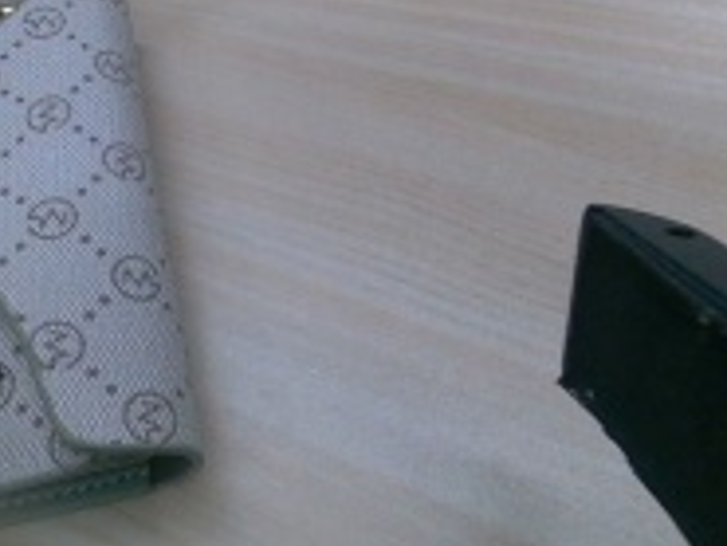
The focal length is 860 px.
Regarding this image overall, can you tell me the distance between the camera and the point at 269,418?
15.2 cm

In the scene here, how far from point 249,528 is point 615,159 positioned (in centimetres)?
9.7

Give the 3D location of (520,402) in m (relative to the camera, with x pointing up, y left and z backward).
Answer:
(-0.021, -0.025, -0.153)

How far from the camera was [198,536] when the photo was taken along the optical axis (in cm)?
14.3

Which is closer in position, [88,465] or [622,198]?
[88,465]

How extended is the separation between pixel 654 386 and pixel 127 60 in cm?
12.1

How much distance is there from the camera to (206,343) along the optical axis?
0.518 ft

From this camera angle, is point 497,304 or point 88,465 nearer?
point 88,465

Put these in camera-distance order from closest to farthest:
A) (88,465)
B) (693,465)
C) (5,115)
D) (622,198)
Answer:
(693,465)
(88,465)
(5,115)
(622,198)

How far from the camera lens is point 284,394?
0.15m

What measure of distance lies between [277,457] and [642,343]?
0.07 meters

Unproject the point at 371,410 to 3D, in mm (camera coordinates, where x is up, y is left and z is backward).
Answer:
(-23, -1, -153)

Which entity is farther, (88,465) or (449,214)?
(449,214)

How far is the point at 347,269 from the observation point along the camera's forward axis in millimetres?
165

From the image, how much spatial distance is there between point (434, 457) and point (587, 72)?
0.09 meters

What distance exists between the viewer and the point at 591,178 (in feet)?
0.56

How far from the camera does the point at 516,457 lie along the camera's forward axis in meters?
0.15

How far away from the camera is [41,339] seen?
0.13m

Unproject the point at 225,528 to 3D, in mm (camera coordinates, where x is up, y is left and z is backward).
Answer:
(-42, 23, -143)

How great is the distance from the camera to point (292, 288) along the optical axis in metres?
0.16

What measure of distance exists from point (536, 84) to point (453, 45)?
0.02 m

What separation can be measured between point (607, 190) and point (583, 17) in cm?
4.4

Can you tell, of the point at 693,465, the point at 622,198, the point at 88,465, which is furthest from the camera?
the point at 622,198
